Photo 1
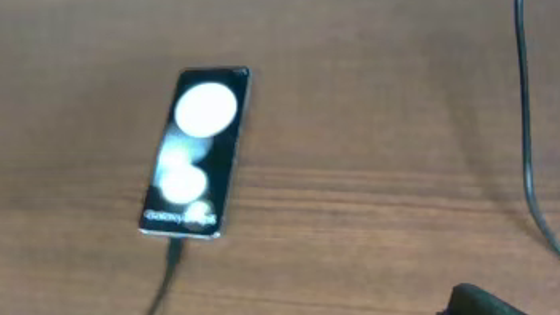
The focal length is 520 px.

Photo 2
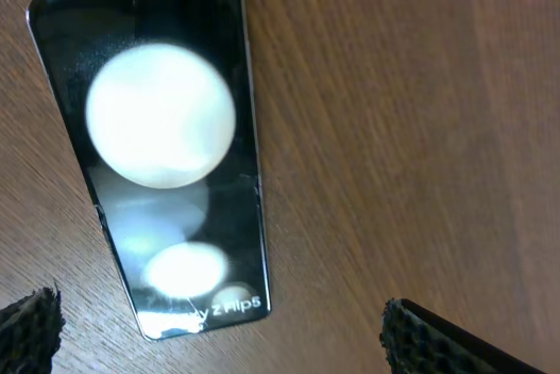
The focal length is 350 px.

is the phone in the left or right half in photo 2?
left
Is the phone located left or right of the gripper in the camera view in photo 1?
left
